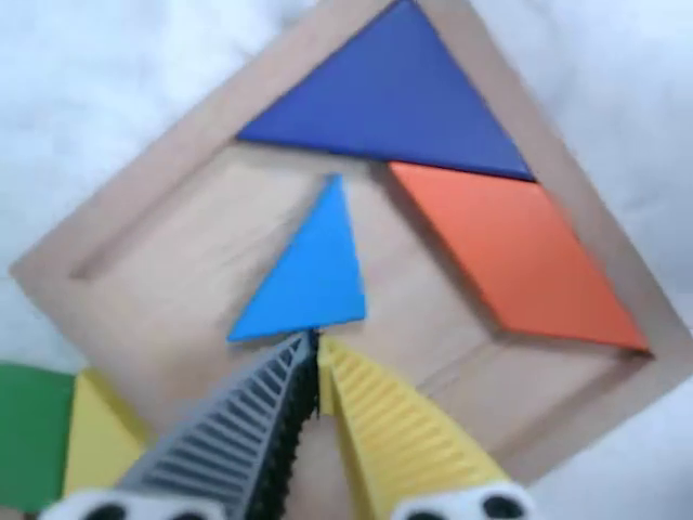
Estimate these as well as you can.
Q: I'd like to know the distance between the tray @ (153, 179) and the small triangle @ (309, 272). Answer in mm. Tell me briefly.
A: Looks like 41 millimetres.
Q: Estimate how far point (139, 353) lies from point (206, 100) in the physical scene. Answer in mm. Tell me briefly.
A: Roughly 62 millimetres in a straight line.
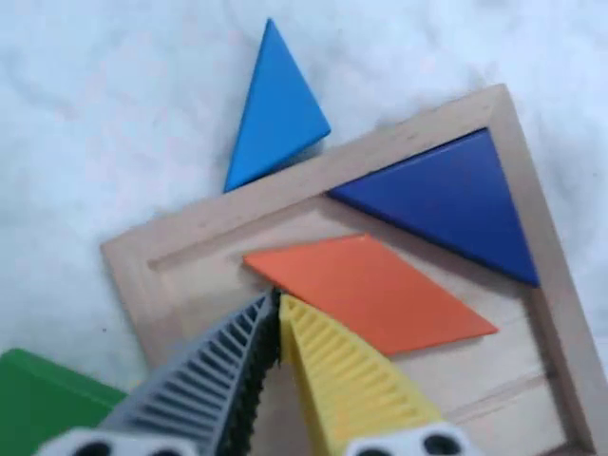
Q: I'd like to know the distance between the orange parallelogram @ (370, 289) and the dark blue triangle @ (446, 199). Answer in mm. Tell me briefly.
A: Looks like 33 millimetres.
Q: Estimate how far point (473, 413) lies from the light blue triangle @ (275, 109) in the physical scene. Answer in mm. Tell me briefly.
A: Roughly 106 millimetres in a straight line.
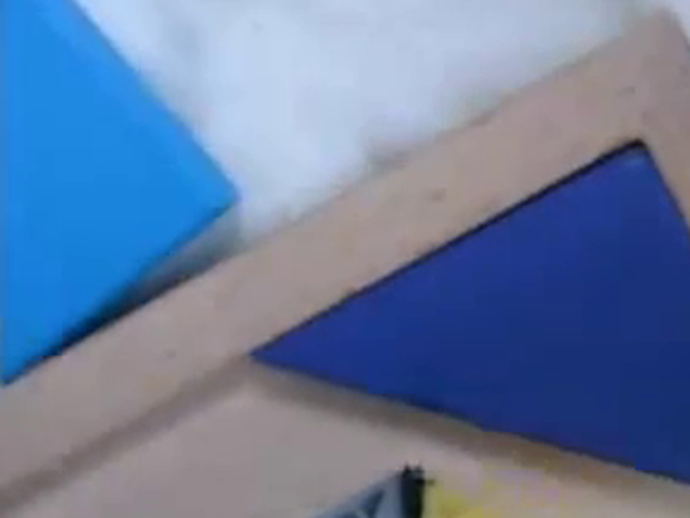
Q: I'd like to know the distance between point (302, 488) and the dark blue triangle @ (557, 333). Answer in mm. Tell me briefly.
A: Looks like 36 millimetres.
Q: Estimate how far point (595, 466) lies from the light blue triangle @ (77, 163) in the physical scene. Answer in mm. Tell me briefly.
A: Roughly 66 millimetres in a straight line.
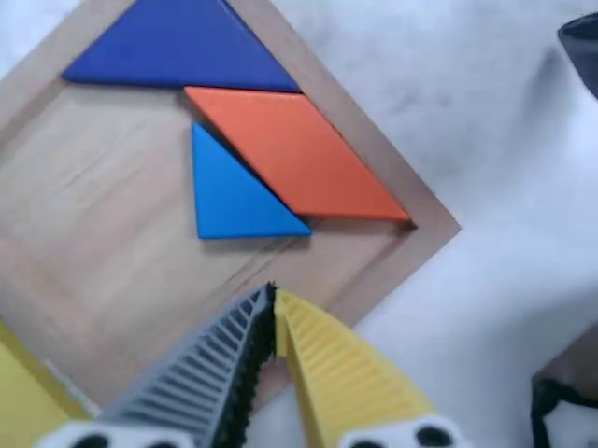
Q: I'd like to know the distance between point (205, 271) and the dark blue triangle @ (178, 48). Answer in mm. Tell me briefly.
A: Looks like 65 millimetres.
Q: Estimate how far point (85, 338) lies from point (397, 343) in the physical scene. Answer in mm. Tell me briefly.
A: Roughly 98 millimetres in a straight line.
